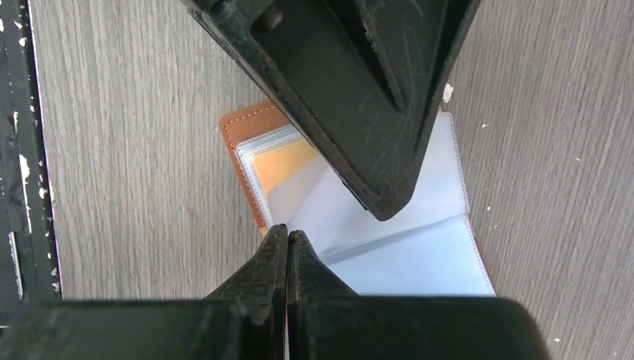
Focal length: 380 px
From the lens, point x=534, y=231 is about 21.1 centimetres away.
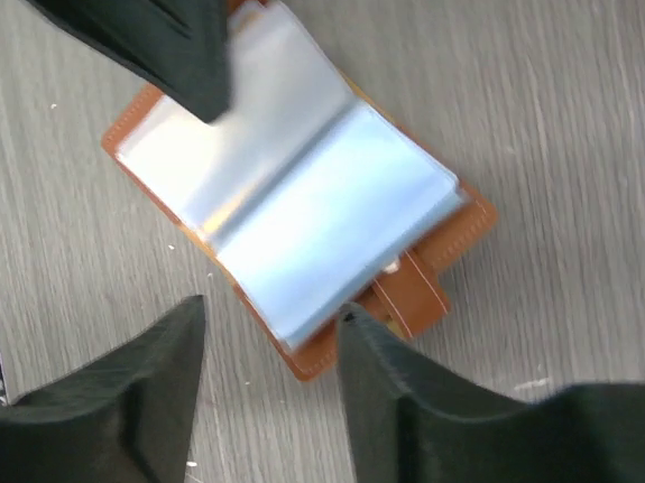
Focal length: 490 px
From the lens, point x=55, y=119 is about 23.3 centimetres away.
